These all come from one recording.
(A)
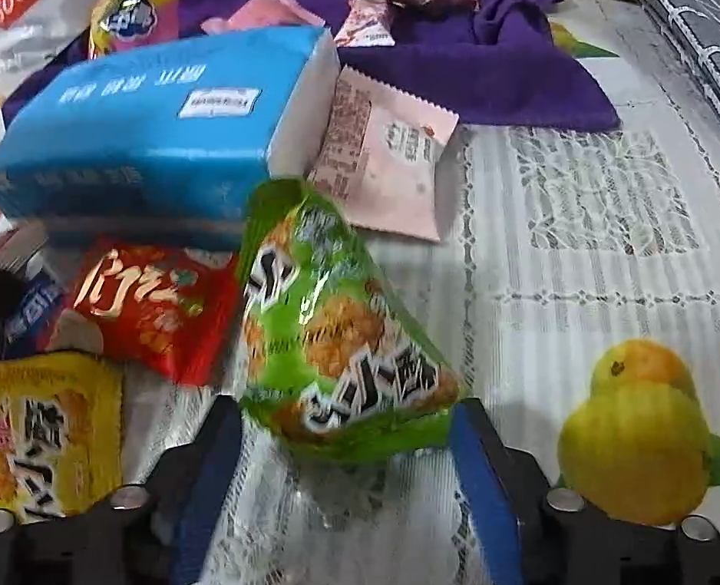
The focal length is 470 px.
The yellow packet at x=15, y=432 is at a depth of 10.6 cm.
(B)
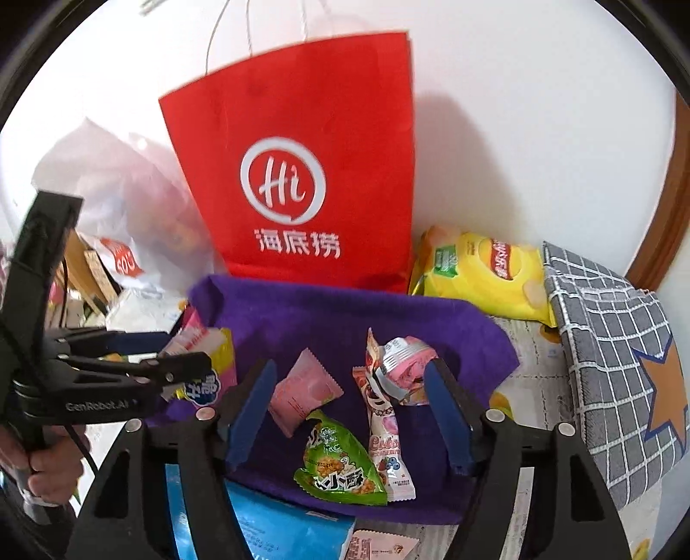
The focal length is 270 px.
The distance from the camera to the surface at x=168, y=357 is 13.5 cm.
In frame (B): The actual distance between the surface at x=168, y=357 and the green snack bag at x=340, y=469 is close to 13.4 cm.
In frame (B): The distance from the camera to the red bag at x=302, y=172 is 19.7 cm.
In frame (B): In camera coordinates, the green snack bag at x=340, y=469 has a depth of 14.9 cm.
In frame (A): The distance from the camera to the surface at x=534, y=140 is 19.8 cm.
